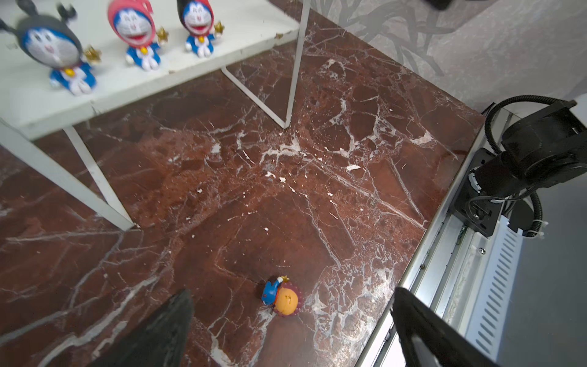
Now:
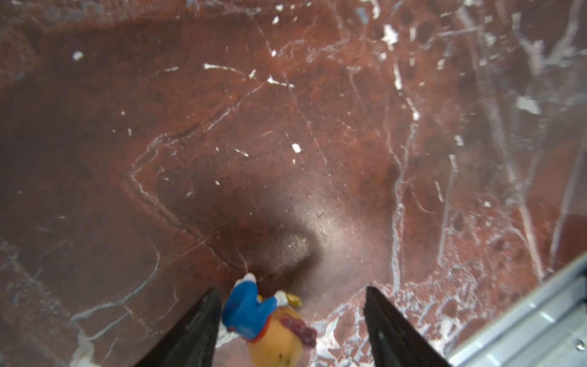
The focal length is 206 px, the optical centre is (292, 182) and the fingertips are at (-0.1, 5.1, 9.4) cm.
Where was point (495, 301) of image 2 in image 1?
[403, 250]
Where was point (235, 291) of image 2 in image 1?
[264, 291]
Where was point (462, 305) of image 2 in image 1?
[383, 259]
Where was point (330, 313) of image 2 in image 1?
[312, 289]
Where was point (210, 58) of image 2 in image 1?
[228, 217]
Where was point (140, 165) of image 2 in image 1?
[217, 260]
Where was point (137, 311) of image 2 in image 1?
[229, 318]
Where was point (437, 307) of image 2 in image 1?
[369, 266]
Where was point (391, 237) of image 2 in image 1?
[322, 243]
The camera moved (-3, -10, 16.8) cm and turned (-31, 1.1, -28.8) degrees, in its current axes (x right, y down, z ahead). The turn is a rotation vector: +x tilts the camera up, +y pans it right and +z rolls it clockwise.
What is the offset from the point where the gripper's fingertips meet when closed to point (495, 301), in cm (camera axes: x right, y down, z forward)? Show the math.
Match in image 1: (403, 250)
Lens distortion: small
With the camera's turn undone = (403, 250) rotated by (31, -1.1, 28.8) degrees = (373, 180)
Parallax in x = 373 - 495 = -122 px
Pixels from centre = 373 - 292 = 81 px
Depth = (focal length * move right - pixels from centre * move ahead) / parallax = (206 * (-3) - 81 * 16.8) / (-122) = (-618 - 1360.8) / (-122) = -1978.8 / (-122) = 16.2 cm
Right of the camera ≈ 16.0 cm
Down from the camera ≈ 8.7 cm
From the fingertips = (right, down, depth) - fingertips = (16.0, 8.7, 16.2) - (-0.1, 5.1, 9.4) = (16.1, 3.6, 6.8) cm
If I closed now, would that point be between the fingertips? no
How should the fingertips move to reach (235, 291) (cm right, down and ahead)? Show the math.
Match in image 1: (264, 291)
Lens distortion: small
With the camera's turn undone = (264, 291) rotated by (31, -1.1, 28.8) degrees = (245, 150)
Parallax in y = 150 - 291 = -141 px
Pixels from centre = 150 - 182 = -32 px
Depth = (focal length * move down - pixels from centre * move ahead) / parallax = (206 * (-10) - (-32) * 16.8) / (-141) = (-2060 - (-537.6)) / (-141) = -1522.4 / (-141) = 10.8 cm
Right of the camera ≈ -3.0 cm
Down from the camera ≈ 5.4 cm
From the fingertips = (right, down, depth) - fingertips = (-3.0, 5.4, 10.8) - (-0.1, 5.1, 9.4) = (-2.9, 0.3, 1.4) cm
If I closed now, would that point be between the fingertips? maybe
